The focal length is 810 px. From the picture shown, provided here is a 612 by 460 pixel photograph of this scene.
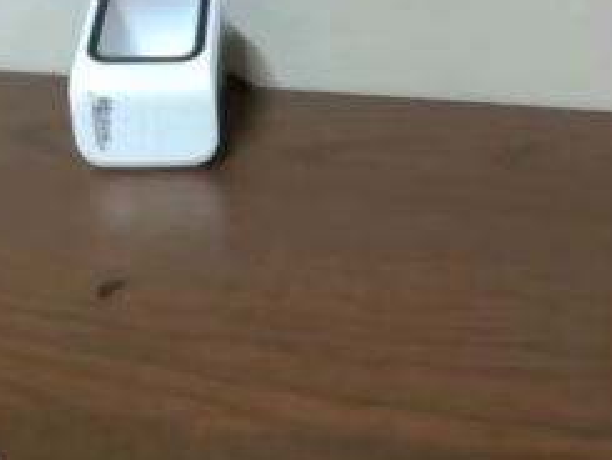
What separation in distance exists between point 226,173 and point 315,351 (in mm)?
178

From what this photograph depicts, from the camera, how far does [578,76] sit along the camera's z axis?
0.566 meters

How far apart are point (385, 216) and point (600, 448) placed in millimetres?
194

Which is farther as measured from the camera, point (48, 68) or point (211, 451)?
point (48, 68)

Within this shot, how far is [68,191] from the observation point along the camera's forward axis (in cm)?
49.9

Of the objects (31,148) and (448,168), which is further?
(31,148)

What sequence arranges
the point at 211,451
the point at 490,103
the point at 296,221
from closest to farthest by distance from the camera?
the point at 211,451 < the point at 296,221 < the point at 490,103

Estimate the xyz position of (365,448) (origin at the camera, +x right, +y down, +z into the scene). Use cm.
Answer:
(2.4, 8.5, 31.6)

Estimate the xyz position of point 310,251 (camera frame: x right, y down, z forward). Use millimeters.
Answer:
(4, 11, 435)

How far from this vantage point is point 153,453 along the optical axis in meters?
0.322

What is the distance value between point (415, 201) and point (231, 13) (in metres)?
0.226

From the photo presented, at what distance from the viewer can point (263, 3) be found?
1.946ft

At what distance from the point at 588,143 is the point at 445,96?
0.117m

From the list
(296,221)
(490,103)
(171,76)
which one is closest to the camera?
(296,221)

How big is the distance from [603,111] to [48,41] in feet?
1.398

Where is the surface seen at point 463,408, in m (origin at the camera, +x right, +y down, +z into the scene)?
(0.065, 0.073, 0.329)

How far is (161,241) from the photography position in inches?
17.68

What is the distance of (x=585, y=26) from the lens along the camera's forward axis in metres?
0.546

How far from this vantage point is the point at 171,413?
0.339m

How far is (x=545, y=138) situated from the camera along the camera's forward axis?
0.537m

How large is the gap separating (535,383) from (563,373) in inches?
0.56

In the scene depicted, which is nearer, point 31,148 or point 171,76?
point 171,76

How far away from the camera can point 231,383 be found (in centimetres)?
35.1
